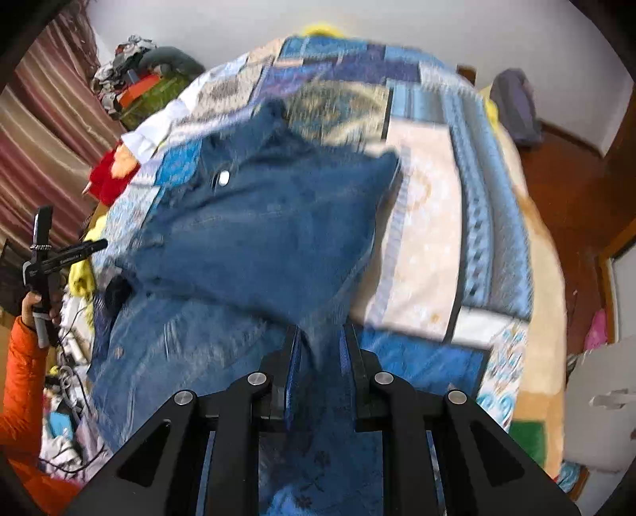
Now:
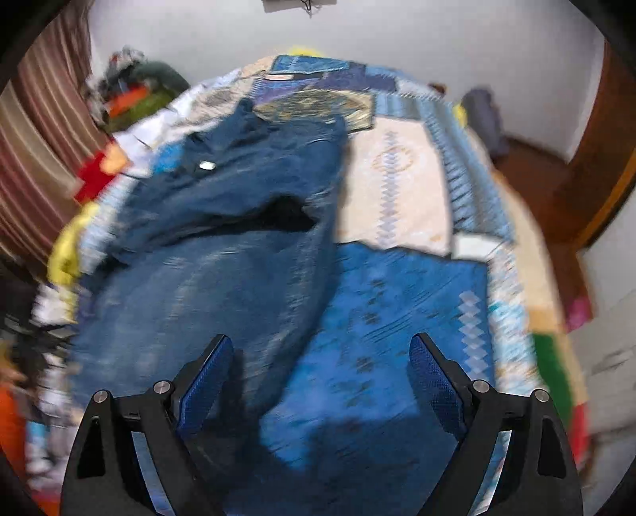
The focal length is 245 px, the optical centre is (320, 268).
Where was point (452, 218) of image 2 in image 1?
[460, 289]
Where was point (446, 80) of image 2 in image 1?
[476, 63]
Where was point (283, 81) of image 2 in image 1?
[292, 68]
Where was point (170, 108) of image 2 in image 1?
[179, 100]
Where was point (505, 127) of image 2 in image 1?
[539, 113]
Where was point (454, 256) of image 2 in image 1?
[452, 341]
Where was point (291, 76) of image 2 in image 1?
[301, 61]
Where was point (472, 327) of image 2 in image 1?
hidden
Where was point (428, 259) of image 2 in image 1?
[421, 343]
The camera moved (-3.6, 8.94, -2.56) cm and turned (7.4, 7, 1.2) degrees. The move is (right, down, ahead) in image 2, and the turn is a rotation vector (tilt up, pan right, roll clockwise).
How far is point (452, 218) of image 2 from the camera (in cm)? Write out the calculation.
Match in image 1: (460, 289)
Lens distortion: too large to triangulate
Depth by eye ≈ 21.9 cm
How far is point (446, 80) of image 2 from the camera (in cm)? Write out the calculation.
Match in image 1: (476, 63)
Lens distortion: too large to triangulate
Depth by eye ≈ 101.7 cm
